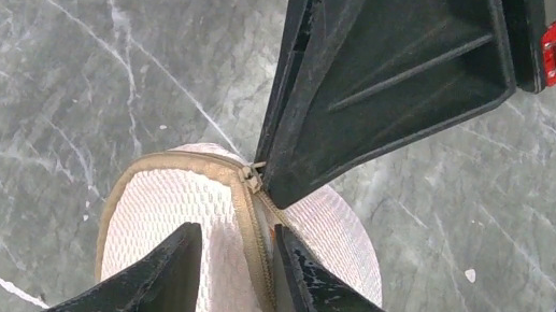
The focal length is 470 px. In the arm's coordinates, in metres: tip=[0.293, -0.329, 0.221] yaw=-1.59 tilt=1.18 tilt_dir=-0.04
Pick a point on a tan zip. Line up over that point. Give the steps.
Tan zip: pixel (224, 170)
Going straight down, the gripper lands at: (236, 233)
Error right in the picture ≈ -0.004 m
Error up in the picture ≈ 0.021 m
Picture right, in the arm's axes = (cos(yaw), sin(yaw)) = (cos(-1.59), sin(-1.59)) = (-0.019, -1.000)
Picture up, in the arm's axes = (-sin(yaw), cos(yaw)) = (1.000, -0.019)
Move = error right × picture right + error up × picture up = -0.004 × (-0.019, -1.000) + 0.021 × (1.000, -0.019) = (0.021, 0.004) m
Target = tip + move = (0.293, -0.329) + (0.021, 0.004) = (0.314, -0.325) m
Length of the move = √(0.021² + 0.004²) = 0.021 m
Already lined up (within 0.02 m)? 0.021 ≥ 0.02, so no
